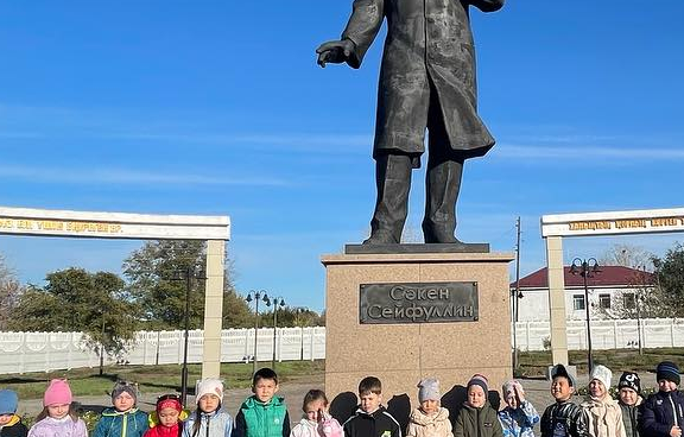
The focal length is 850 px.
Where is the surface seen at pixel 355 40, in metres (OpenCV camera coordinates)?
(0.15, -1.71, 8.08)

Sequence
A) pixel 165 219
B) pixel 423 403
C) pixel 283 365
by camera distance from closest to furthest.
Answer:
1. pixel 423 403
2. pixel 165 219
3. pixel 283 365

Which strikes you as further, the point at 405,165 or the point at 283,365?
the point at 283,365

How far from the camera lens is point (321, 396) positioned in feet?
23.3

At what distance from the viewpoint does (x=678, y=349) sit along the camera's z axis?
4116 centimetres

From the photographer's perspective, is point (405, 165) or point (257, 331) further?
point (257, 331)

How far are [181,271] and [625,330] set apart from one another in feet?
76.6

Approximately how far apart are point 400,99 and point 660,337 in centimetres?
4038

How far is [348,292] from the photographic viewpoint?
7399mm

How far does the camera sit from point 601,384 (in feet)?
21.8

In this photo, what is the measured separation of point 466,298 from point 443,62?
7.26 ft

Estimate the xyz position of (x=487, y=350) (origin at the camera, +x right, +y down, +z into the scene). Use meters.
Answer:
(1.27, 1.12, 7.29)

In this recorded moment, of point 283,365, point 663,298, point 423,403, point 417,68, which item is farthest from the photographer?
point 663,298

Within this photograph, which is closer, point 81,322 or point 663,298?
point 81,322

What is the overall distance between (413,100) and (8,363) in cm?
3234

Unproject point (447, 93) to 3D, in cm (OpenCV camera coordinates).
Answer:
(100, -117, 778)

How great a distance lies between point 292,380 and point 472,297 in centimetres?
2213

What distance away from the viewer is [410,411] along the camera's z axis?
23.0 ft

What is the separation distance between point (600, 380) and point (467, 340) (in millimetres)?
1200

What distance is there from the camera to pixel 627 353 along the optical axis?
3949 centimetres

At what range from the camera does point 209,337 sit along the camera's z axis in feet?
74.2

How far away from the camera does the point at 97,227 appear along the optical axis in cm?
2329

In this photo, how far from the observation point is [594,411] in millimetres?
6633
